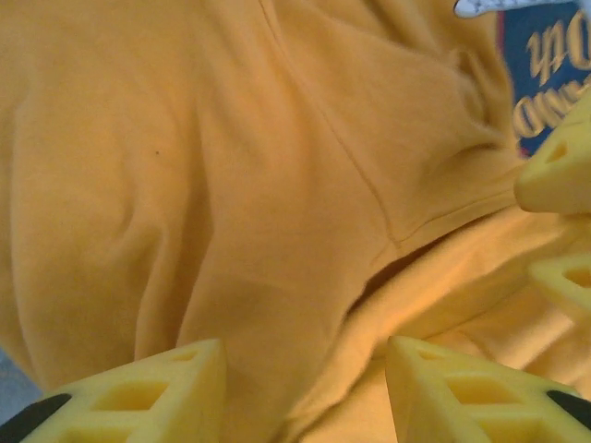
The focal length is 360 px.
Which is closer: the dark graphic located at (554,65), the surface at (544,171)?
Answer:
The surface at (544,171).
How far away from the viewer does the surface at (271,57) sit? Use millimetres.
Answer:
147 mm.
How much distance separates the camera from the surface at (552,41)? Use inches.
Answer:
8.2 in.
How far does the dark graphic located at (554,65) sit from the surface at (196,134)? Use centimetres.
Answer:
20.9 cm.
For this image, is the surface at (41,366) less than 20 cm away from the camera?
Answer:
Yes.
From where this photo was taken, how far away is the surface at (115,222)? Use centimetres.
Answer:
13.1 cm.
